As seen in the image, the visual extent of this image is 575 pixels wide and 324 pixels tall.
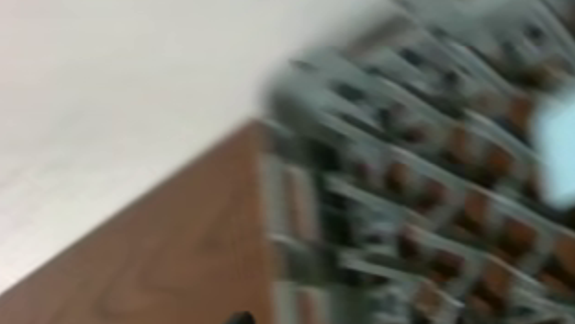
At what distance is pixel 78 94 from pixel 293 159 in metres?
0.23

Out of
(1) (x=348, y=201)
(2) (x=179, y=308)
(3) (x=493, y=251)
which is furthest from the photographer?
(2) (x=179, y=308)

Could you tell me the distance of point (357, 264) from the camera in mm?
461

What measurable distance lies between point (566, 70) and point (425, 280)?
17.6cm

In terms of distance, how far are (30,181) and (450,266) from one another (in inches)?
18.61

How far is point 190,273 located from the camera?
0.64m

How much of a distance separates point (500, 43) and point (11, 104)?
42.6cm

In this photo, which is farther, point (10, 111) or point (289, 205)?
point (10, 111)

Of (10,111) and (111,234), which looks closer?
(10,111)

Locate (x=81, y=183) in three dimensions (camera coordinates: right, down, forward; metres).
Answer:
(-0.229, 0.023, 0.693)

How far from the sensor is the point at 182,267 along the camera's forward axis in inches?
25.52

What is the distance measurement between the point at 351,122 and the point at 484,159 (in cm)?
12.5

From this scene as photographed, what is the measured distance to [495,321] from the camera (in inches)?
15.00

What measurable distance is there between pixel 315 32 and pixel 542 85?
21.2cm

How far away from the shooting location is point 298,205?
1.454 feet

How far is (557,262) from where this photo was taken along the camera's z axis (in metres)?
0.36

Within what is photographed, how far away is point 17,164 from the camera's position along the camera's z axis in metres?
0.64

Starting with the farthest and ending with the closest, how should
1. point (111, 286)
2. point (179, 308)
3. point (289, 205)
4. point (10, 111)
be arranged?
1. point (111, 286)
2. point (179, 308)
3. point (10, 111)
4. point (289, 205)

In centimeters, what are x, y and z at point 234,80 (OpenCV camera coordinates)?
(-4.9, -7.8, 57.4)

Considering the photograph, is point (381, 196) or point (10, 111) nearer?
point (381, 196)

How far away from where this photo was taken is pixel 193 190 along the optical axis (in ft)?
2.20

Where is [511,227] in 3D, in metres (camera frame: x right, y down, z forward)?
(0.150, 0.044, 0.389)

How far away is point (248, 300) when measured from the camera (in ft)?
1.86
